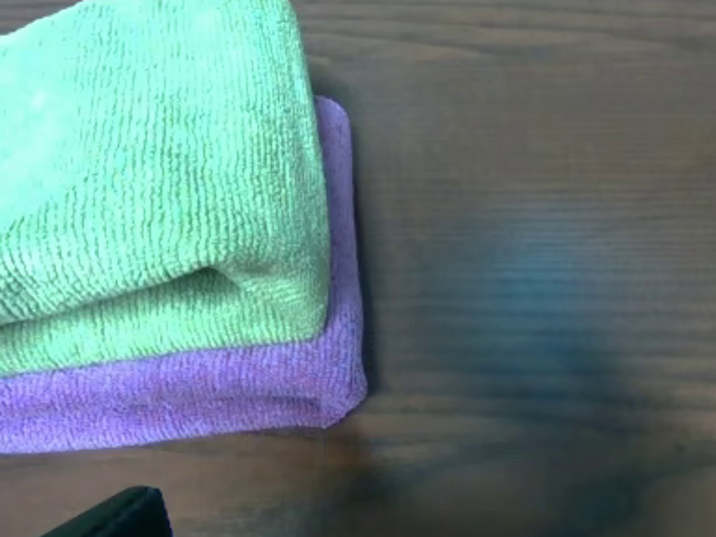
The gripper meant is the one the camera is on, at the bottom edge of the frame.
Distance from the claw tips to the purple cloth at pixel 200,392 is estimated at 9.8cm.
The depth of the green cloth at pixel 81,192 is 13.6cm.
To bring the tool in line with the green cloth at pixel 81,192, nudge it left.
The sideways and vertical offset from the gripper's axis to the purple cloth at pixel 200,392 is 6.5cm left and 2.5cm down.
